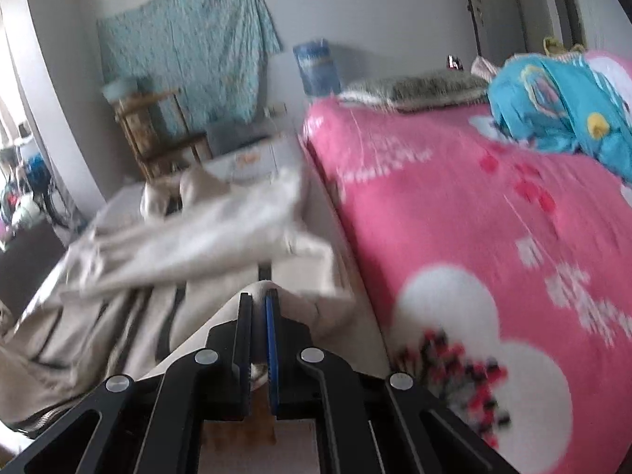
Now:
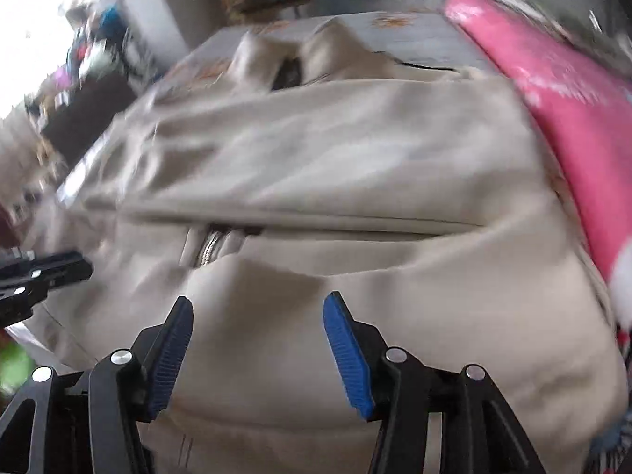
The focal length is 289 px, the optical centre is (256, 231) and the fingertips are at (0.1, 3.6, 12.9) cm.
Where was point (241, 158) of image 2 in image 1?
[146, 257]
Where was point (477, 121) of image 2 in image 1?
[267, 204]
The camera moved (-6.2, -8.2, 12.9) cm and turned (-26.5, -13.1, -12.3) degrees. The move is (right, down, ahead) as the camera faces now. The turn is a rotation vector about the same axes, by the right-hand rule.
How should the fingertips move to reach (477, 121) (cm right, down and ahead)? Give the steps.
Match in image 1: (267, 204)
Lens distortion: too large to triangulate
Estimated depth ≈ 16.4 cm
Right of the camera ≈ 17.3 cm
Down from the camera ≈ -8.6 cm
Offset = (right, down, depth) - fingertips = (17.3, -8.6, 16.4) - (0.1, 3.6, 12.9) = (17.2, -12.2, 3.5) cm
Is that point where the fingertips would close? no
